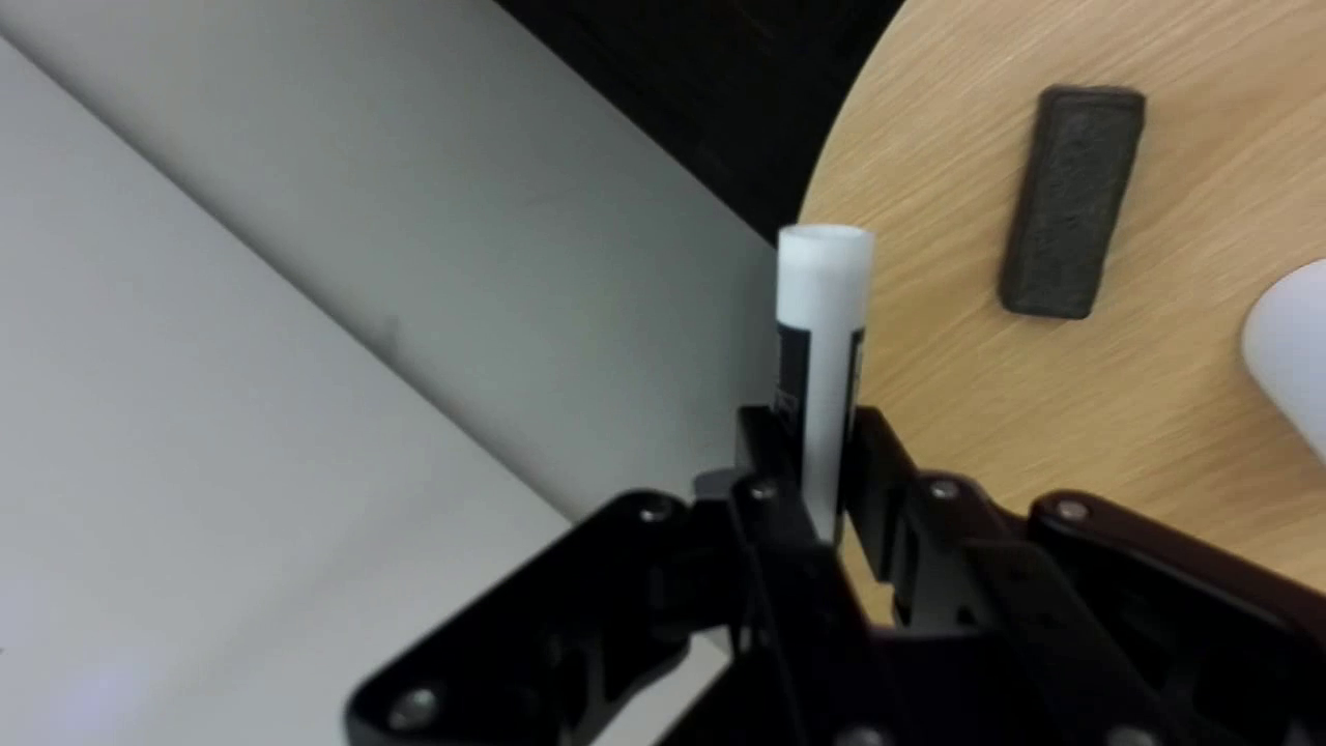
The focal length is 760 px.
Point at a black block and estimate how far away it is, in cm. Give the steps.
Pixel: (1073, 203)
Edges: (1045, 318), (1097, 86)
Size in pixels = √((1097 - 1045)² + (318 - 86)²) = 238 px
Physical size ≈ 12.9 cm
Distance = focal length × physical size / size in pixels = 760 × 12.9 / 238 = 41.2 cm
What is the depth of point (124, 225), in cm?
44.8
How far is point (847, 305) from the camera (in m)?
0.14
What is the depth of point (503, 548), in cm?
45.8
